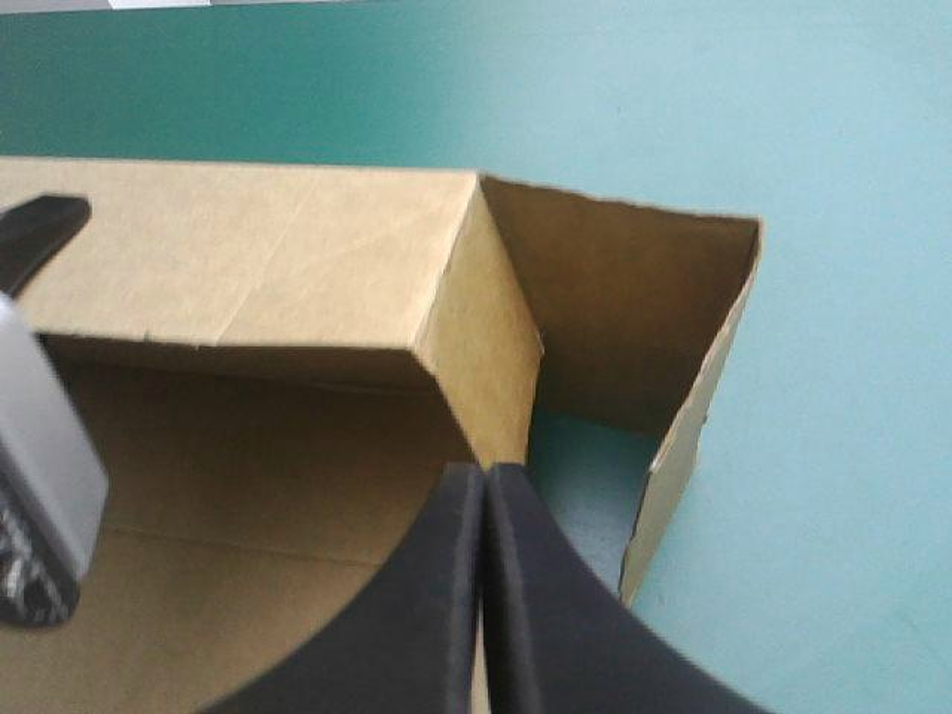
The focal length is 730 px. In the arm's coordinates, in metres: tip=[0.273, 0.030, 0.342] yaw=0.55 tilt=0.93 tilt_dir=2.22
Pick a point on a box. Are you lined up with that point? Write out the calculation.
Box: at (253, 400)
Spot straight below the gripper: (542, 696)
Gap right in the picture ≈ -0.167 m
Gap up in the picture ≈ 0.156 m
Picture right, in the arm's axes = (cos(yaw), sin(yaw)) = (cos(0.55), sin(0.55)) = (0.853, 0.523)
Picture up, in the arm's axes = (-sin(yaw), cos(yaw)) = (-0.523, 0.853)
Move = gap right × picture right + gap up × picture up = -0.167 × (0.853, 0.523) + 0.156 × (-0.523, 0.853) = (-0.224, 0.046) m
New position = tip + move = (0.273, 0.030) + (-0.224, 0.046) = (0.049, 0.076) m
Distance to move = √((-0.224)² + 0.046²) = 0.229 m
Lined up (within 0.02 m)? 0.229 ≥ 0.02, so no
